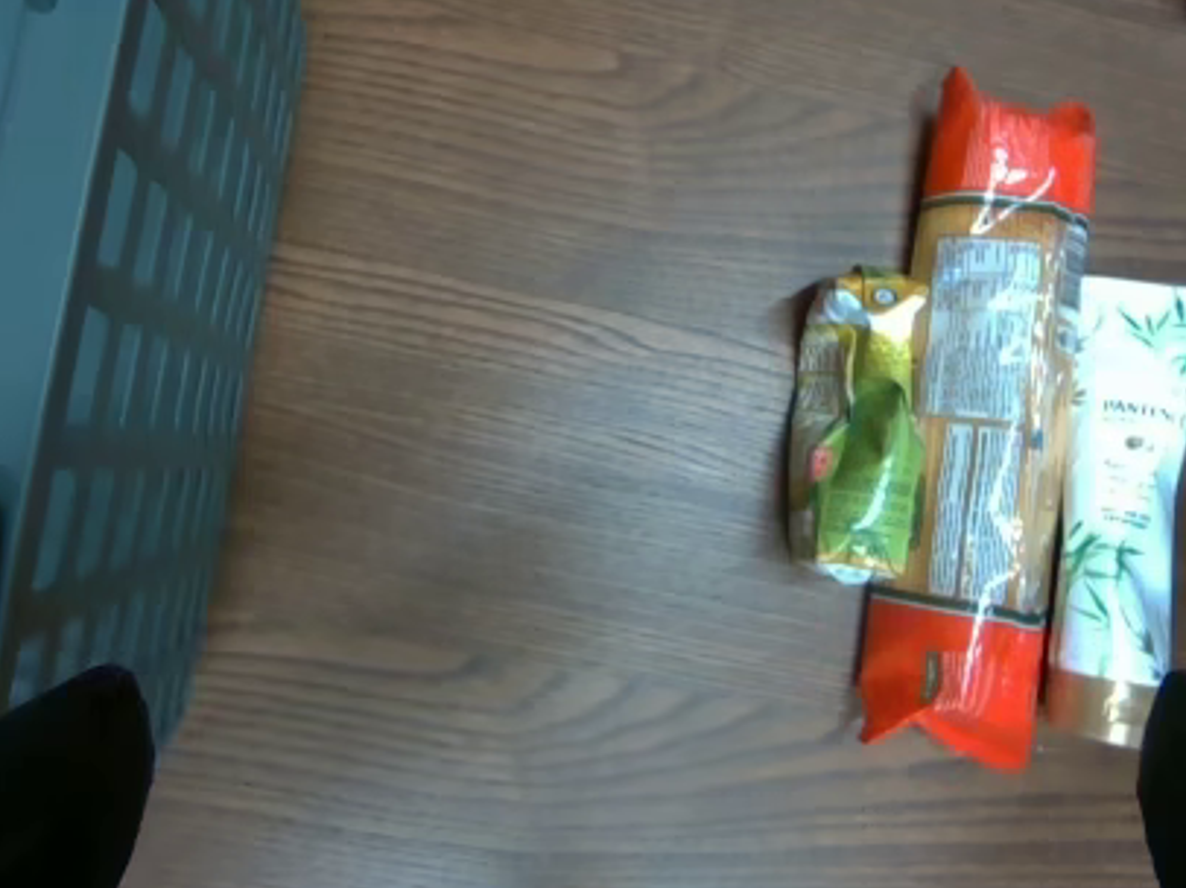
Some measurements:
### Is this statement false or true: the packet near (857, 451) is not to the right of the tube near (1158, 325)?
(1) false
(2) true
2

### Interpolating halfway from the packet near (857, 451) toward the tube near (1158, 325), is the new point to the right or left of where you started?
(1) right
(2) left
1

